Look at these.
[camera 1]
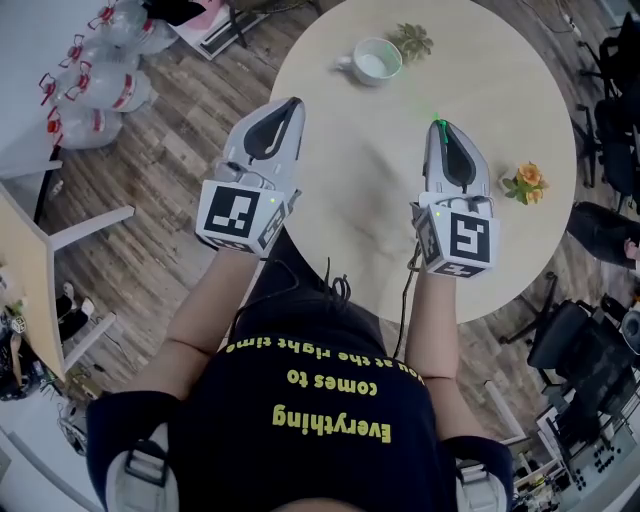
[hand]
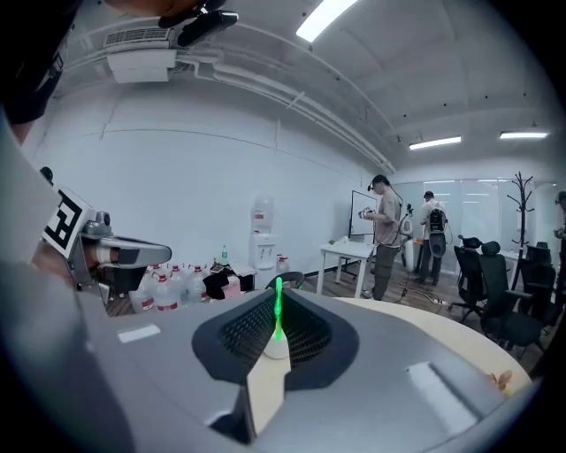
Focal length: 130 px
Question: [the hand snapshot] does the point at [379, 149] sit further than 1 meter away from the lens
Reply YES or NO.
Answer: YES.

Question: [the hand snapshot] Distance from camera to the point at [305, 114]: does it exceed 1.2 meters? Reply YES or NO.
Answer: YES.

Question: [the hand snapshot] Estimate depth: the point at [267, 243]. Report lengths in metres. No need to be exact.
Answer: 1.6

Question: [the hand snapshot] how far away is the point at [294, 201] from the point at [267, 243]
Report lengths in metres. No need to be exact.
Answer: 0.9

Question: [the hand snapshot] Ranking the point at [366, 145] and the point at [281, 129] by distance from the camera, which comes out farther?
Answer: point at [366, 145]

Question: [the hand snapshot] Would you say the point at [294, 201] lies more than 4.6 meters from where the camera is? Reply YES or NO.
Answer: NO.

